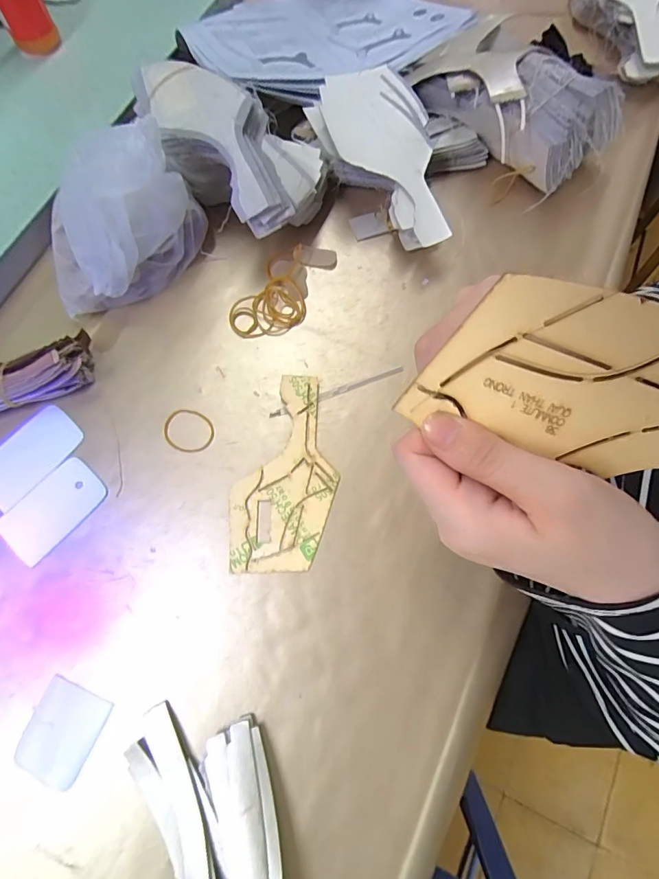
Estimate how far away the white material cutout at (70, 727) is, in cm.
30.7
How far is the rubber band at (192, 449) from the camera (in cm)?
37.2
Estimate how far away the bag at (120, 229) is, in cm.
35.6
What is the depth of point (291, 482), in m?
0.352
